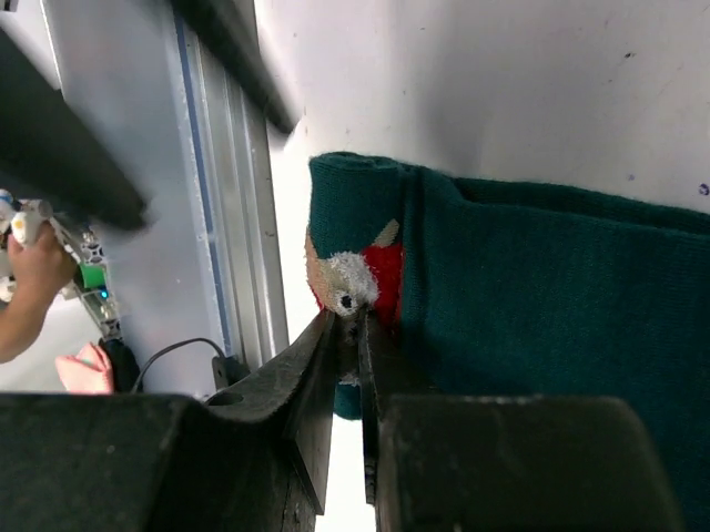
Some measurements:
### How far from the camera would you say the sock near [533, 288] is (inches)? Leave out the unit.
4.2

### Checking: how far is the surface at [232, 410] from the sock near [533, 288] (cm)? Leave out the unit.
7.5

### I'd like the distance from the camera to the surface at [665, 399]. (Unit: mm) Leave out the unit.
92

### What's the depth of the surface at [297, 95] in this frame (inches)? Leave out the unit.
7.0

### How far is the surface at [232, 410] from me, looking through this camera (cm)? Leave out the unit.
6.6

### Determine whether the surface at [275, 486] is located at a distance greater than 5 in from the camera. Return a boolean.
False

